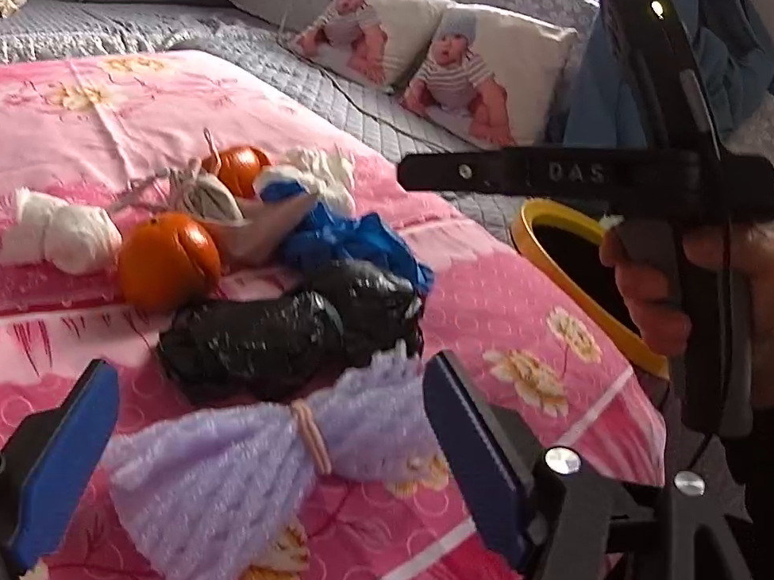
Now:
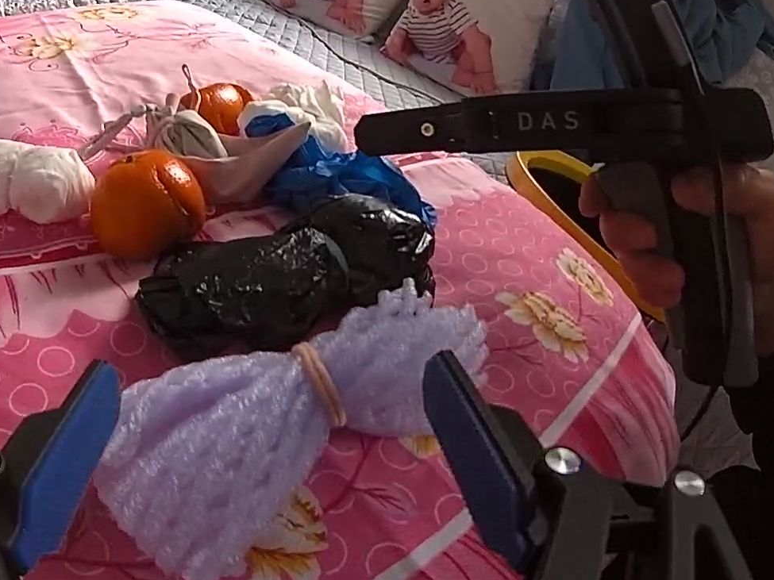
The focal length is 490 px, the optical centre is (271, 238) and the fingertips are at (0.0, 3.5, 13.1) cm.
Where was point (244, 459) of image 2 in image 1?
[243, 502]
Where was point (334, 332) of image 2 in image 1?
[328, 393]
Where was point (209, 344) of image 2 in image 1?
[218, 392]
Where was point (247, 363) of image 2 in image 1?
[251, 416]
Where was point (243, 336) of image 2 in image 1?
[248, 385]
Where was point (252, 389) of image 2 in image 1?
[253, 441]
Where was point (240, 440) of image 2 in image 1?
[241, 486]
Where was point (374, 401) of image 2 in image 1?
[357, 457]
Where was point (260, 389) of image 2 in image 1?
[261, 443]
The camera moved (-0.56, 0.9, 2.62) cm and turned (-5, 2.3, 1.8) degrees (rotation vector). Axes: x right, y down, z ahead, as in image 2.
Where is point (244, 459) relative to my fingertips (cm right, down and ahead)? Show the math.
In image 1: (243, 502)
Lens distortion: too large to triangulate
Depth ≈ 11.3 cm
Right of the camera ≈ -0.7 cm
Down from the camera ≈ 5.5 cm
From the fingertips = (right, down, depth) - fingertips = (-0.7, 5.5, 11.3) - (0.0, 3.5, 13.1) = (-0.7, 2.0, -1.8) cm
Would closing now pinch that exact spot? maybe
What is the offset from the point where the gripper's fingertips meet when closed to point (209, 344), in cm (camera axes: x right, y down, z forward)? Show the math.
In image 1: (218, 392)
Lens distortion: small
With the camera's turn undone = (218, 392) rotated by (5, -2.3, -1.8) degrees = (204, 349)
Disparity in x = 204 - 209 = -5 px, too small to triangulate
Depth ≈ 16.7 cm
Right of the camera = (x - centre x) * depth / focal length = (209 - 271) * 16.7 / 490 = -2.1 cm
Down from the camera = (y - centre y) * depth / focal length = (344 - 238) * 16.7 / 490 = 3.6 cm
From the fingertips = (right, down, depth) - fingertips = (-2.1, 3.6, 16.7) - (0.0, 3.5, 13.1) = (-2.1, 0.1, 3.6) cm
Would closing now pinch that exact spot? no
